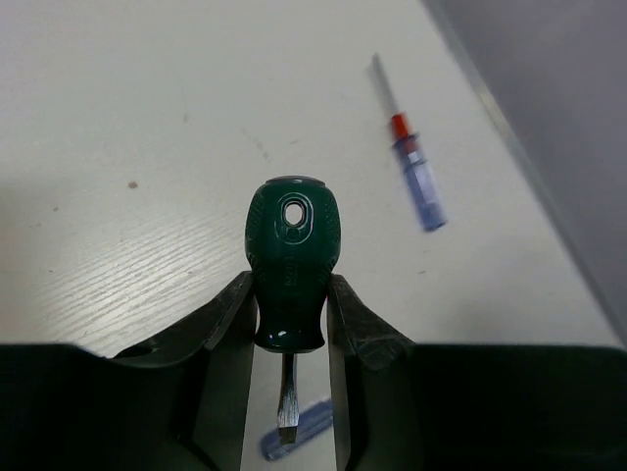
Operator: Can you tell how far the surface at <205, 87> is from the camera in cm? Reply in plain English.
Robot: Approximately 33.4 cm.
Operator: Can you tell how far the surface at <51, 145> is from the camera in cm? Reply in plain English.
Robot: Approximately 28.3 cm.
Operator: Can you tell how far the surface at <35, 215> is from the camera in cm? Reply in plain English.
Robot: Approximately 27.0 cm.
